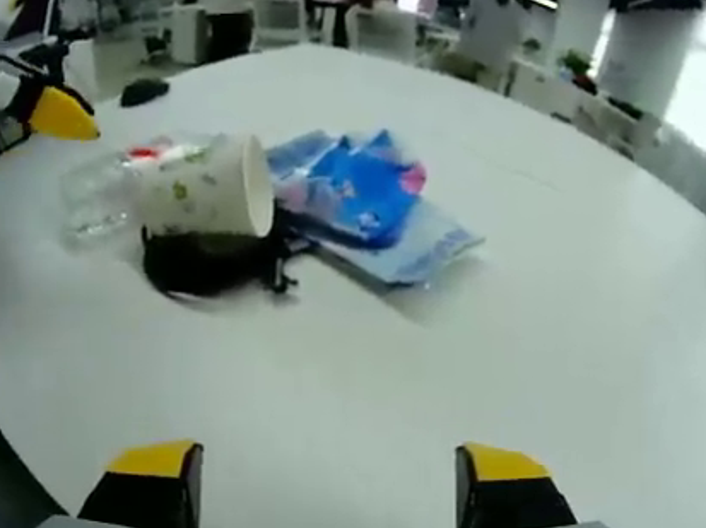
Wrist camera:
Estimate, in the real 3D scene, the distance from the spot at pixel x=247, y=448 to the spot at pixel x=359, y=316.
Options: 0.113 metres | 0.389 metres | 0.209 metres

0.113 metres

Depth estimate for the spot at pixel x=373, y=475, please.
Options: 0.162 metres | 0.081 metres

0.162 metres

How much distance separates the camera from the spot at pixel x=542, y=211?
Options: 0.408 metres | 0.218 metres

0.408 metres

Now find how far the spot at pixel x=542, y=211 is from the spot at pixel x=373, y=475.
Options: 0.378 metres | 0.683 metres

0.378 metres

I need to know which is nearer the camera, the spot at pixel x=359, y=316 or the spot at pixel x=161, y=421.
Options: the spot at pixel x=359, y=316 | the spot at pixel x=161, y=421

the spot at pixel x=161, y=421

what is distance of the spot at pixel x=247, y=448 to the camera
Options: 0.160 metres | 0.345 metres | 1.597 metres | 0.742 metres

0.160 metres

